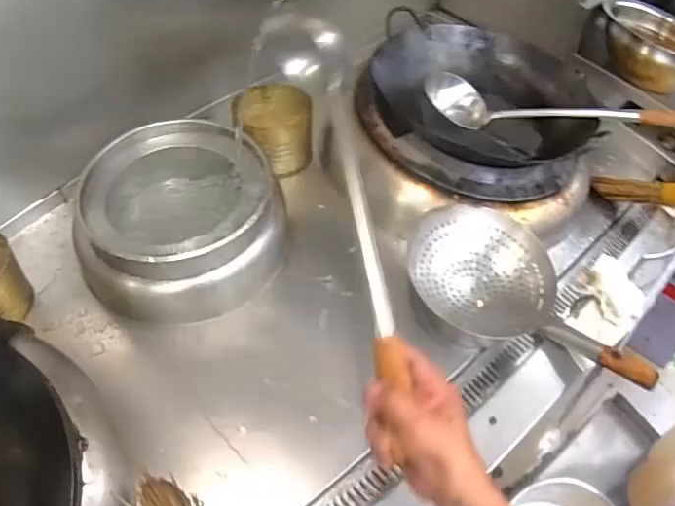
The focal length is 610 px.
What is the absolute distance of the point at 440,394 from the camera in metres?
0.489

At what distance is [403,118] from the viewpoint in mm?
1100

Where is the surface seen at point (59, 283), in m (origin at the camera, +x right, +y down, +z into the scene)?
(-0.492, 0.043, 0.995)

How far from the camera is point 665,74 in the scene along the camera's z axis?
1.319 m

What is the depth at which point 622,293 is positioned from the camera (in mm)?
924

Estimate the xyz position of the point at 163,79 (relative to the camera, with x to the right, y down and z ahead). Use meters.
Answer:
(-0.375, -0.397, 1.267)

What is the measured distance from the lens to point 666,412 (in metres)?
1.666

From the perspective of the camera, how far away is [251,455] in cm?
82.3

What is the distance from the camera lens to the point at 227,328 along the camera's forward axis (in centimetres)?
96.2

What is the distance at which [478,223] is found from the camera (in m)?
1.000

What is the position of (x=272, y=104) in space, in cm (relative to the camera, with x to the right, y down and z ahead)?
(-12.8, -30.7, 121.1)

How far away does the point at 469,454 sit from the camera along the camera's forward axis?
1.484ft
